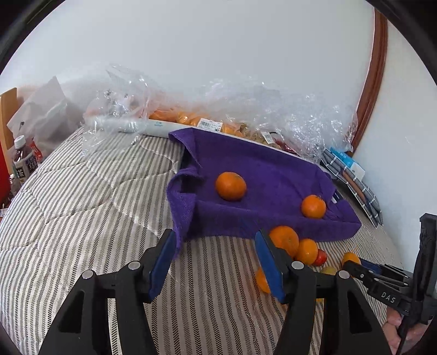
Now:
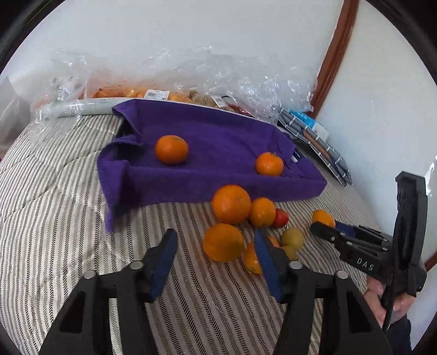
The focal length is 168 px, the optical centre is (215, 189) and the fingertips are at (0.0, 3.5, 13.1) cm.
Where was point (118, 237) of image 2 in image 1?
[179, 263]
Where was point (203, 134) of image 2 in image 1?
[255, 171]
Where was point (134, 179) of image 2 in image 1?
[201, 213]
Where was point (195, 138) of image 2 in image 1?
[249, 175]
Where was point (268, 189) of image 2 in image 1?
[312, 231]
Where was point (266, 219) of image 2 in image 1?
[309, 258]
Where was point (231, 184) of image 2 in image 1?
[283, 225]
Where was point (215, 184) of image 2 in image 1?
[271, 224]
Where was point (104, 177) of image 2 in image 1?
[174, 208]
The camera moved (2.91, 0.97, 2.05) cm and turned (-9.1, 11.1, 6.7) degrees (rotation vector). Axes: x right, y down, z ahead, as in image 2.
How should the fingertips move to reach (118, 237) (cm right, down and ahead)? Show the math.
Match in image 1: (179, 263)
Lens distortion: too large to triangulate
Depth ≈ 12.3 cm
Right of the camera ≈ -8.4 cm
Down from the camera ≈ 4.1 cm
Offset = (right, down, depth) - fingertips = (-8.4, 4.1, 12.3) - (0.0, 3.5, 13.1) = (-8.4, 0.6, -0.8) cm
Between the fingers? no
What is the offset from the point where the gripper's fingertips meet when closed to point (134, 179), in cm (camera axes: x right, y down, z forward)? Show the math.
Match in image 1: (201, 213)
Lens distortion: too large to triangulate
Depth ≈ 13.3 cm
Right of the camera ≈ -7.0 cm
Down from the camera ≈ -0.9 cm
Offset = (right, down, depth) - fingertips = (-7.0, -0.9, 13.3) - (0.0, 3.5, 13.1) = (-7.0, -4.4, 0.2) cm
Between the fingers? no
